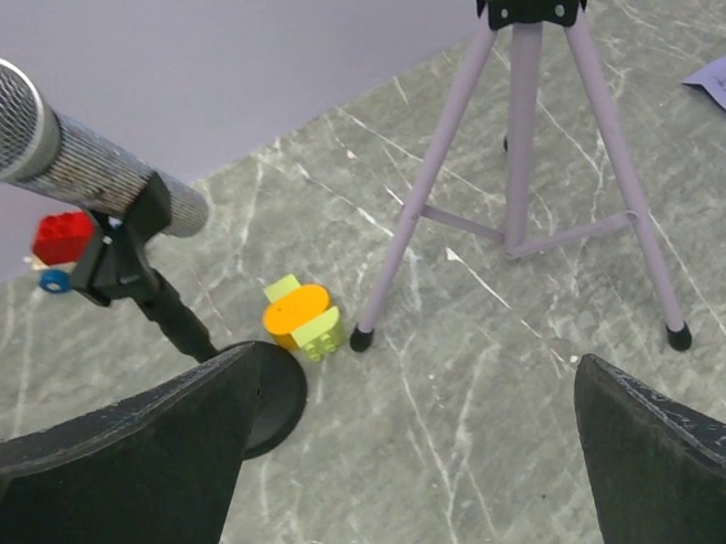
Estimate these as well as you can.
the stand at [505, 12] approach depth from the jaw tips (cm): 24.7
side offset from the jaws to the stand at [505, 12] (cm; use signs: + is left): -4.2
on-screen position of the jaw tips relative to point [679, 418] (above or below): above
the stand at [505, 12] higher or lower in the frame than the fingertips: higher
